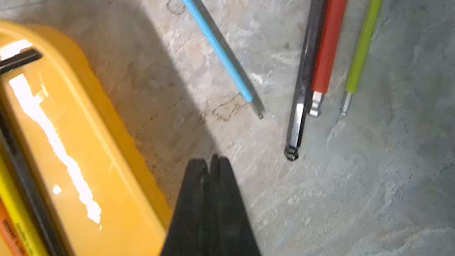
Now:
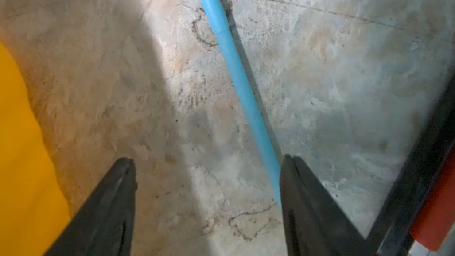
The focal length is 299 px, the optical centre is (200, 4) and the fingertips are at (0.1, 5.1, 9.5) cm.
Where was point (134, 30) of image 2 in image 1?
[135, 16]
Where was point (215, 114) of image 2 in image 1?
[190, 52]
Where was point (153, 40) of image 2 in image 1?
[148, 19]
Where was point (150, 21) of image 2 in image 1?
[143, 9]
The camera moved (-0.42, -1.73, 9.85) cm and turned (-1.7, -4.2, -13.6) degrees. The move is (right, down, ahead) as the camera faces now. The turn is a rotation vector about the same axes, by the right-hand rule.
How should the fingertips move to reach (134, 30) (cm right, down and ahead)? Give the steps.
In image 1: (135, 16)
Lens distortion: small
Without the rotation = (135, 16) rotated by (1.7, 4.2, 13.6) degrees = (157, -6)
Parallax in y = -6 - 30 = -36 px
Pixels from centre = -6 - 4 = -10 px
Depth = (focal length * move down - pixels from centre * move ahead) / parallax = (299 * (-1.73) - (-10) * 9.85) / (-36) = (-517.27 - (-98.5)) / (-36) = -418.77 / (-36) = 11.6 cm
Right of the camera = (x - centre x) * depth / focal length = (134 - 200) * 11.6 / 299 = -2.6 cm
Down from the camera = (y - centre y) * depth / focal length = (30 - 4) * 11.6 / 299 = 1.0 cm
From the fingertips = (right, down, depth) - fingertips = (-2.6, 1.0, 11.6) - (0.1, 5.1, 9.5) = (-2.7, -4.1, 2.1) cm
Would the fingertips close on that exact spot? no
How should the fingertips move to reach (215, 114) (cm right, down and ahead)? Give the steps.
In image 1: (190, 52)
Lens distortion: small
Without the rotation = (190, 52) rotated by (1.7, 4.2, 13.6) degrees = (202, 42)
Parallax in y = 42 - 114 = -72 px
Pixels from centre = 42 - 4 = 38 px
Depth = (focal length * move down - pixels from centre * move ahead) / parallax = (299 * (-1.73) - 38 * 9.85) / (-72) = (-517.27 - 374.3) / (-72) = -891.57 / (-72) = 12.4 cm
Right of the camera ~ 0.6 cm
Down from the camera ~ 4.3 cm
From the fingertips = (right, down, depth) - fingertips = (0.6, 4.3, 12.4) - (0.1, 5.1, 9.5) = (0.5, -0.8, 2.9) cm
Would the fingertips close on that exact spot? no
